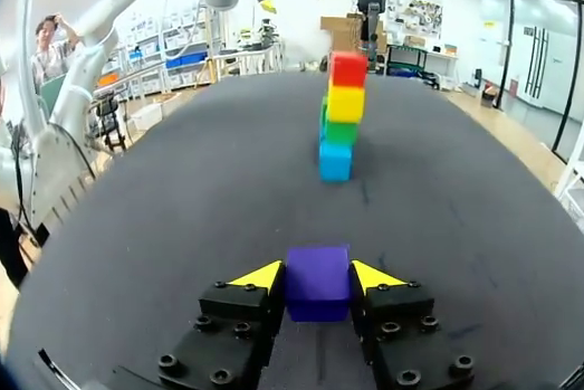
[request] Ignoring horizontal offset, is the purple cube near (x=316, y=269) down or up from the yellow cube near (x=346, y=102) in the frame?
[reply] Down.
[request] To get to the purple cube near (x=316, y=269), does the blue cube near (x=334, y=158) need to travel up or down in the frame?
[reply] Down.
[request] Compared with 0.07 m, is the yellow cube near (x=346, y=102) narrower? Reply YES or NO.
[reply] YES.
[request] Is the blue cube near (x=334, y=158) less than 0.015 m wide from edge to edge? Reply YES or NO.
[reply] NO.
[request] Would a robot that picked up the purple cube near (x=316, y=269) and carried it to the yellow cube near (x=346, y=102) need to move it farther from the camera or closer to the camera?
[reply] Farther.
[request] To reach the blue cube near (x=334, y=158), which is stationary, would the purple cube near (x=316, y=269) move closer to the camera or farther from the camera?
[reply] Farther.
